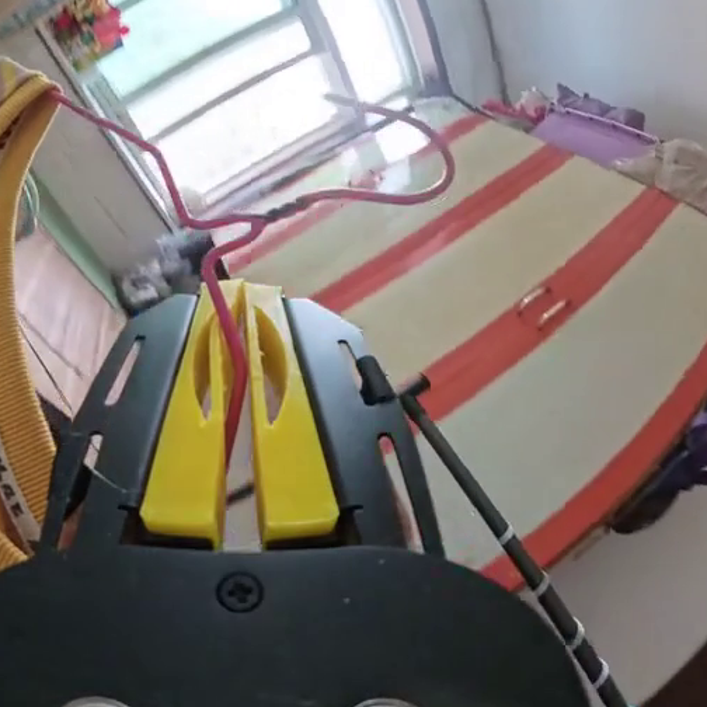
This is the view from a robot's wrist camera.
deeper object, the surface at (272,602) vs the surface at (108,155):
The surface at (108,155)
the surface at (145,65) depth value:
1.67 metres
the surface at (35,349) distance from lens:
1.00 metres
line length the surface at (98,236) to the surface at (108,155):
0.49 metres
